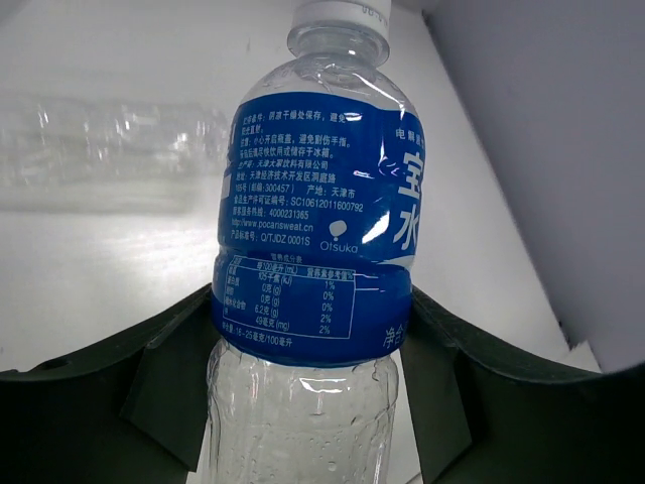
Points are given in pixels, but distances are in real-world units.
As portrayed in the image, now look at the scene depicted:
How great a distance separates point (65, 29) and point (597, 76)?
28.97 inches

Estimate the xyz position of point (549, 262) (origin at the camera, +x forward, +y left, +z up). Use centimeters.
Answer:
(71.9, -41.2, -2.7)

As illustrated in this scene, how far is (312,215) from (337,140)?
0.80 inches

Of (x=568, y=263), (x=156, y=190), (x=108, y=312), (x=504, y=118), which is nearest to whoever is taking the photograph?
(x=108, y=312)

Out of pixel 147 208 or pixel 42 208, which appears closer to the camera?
pixel 42 208

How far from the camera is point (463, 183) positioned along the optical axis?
662 millimetres

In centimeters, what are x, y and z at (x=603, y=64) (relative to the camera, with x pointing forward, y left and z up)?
(62.5, -44.5, 29.4)

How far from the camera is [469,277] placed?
1.868 ft

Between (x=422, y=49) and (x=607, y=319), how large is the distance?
1.947 ft

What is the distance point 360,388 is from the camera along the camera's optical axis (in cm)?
11.5

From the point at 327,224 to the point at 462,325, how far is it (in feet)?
0.139

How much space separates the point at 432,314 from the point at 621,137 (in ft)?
2.303

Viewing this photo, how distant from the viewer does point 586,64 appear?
64.3 cm

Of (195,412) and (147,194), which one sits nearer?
(195,412)

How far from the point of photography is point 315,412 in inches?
4.44

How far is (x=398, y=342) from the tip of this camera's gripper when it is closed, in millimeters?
46

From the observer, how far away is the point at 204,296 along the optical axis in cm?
12.5

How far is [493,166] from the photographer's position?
77.7 cm

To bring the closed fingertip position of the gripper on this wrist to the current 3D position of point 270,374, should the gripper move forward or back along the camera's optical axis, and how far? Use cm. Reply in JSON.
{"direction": "back", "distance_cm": 3.9}

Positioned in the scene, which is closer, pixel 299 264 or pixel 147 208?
pixel 299 264

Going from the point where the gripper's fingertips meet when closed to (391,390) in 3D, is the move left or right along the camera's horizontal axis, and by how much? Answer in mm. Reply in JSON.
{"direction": "right", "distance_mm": 27}

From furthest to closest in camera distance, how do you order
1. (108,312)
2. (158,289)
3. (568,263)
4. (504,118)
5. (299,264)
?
(504,118), (568,263), (158,289), (108,312), (299,264)

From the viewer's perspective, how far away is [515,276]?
0.648m

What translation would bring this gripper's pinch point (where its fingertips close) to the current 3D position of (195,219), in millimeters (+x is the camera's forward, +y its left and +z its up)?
(203, 111, 42)

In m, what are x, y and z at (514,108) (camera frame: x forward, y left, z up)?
(0.735, -0.355, 0.262)

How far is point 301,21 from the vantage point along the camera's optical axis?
4.78 inches

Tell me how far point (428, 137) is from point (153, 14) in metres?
0.432
